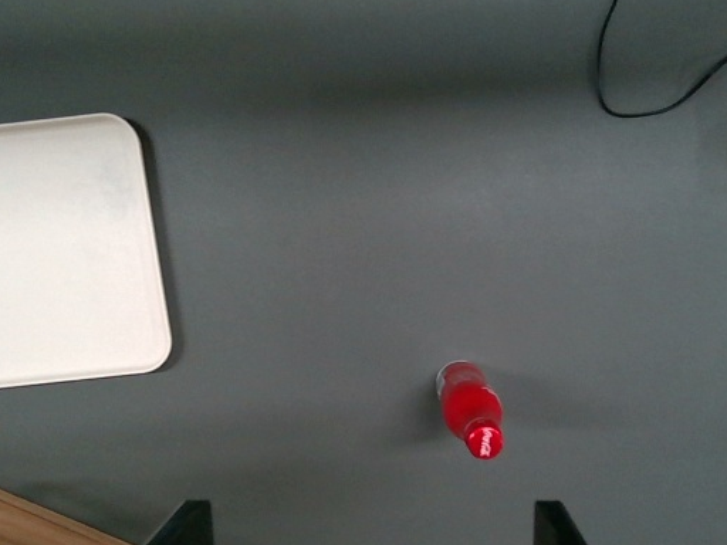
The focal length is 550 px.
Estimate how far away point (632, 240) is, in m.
0.585
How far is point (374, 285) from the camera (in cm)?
58.5
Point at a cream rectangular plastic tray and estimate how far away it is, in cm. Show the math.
Location: (51, 294)
Edge pixels: (30, 122), (57, 381)
Span in the image = √((57 - 30)² + (381 - 122)²) = 260 px
Actual span ≈ 27.0 cm
Depth = focal length · actual span / span in the image = 550 · 27.0 / 260 = 57.1 cm
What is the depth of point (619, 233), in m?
0.583
